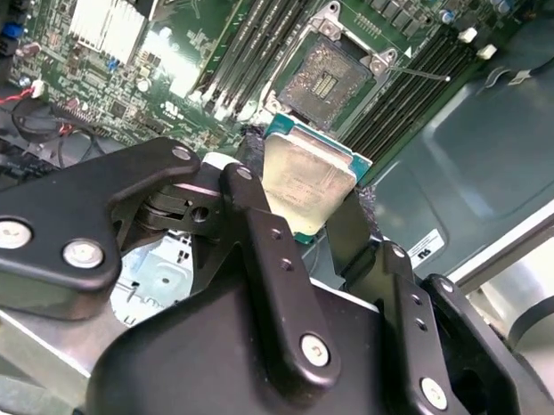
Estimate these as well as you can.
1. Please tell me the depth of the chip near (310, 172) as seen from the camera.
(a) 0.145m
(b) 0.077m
(a)
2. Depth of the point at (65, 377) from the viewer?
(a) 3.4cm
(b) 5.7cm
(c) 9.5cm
(b)
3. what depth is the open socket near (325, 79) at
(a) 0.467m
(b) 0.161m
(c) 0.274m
(c)
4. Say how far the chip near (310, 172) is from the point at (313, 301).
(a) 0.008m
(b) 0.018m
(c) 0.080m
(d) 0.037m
(c)
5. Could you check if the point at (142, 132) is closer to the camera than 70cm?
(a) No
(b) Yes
(b)
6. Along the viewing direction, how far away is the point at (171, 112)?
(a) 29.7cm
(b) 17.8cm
(a)
